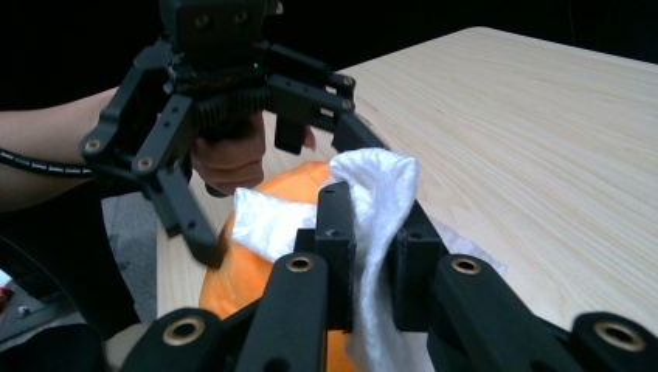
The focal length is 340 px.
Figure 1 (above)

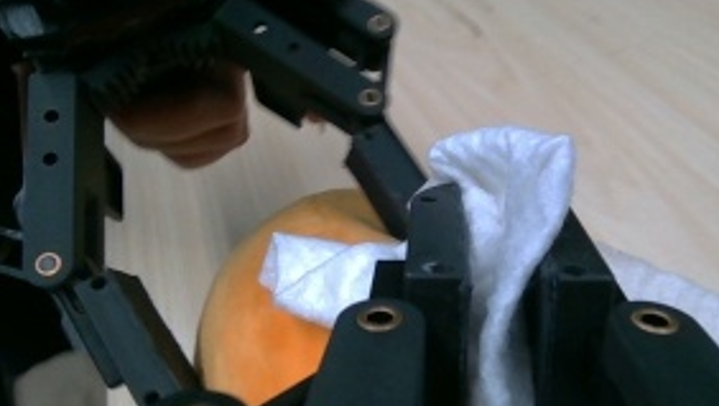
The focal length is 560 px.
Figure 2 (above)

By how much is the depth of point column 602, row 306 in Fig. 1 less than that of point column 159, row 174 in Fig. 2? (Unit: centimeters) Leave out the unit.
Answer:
13.8
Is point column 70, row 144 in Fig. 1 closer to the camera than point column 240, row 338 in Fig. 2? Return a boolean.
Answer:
false
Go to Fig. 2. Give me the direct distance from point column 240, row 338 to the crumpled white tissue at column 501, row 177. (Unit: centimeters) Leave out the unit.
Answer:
6.6
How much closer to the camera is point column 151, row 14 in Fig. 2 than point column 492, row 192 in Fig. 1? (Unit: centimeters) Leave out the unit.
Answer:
14.3
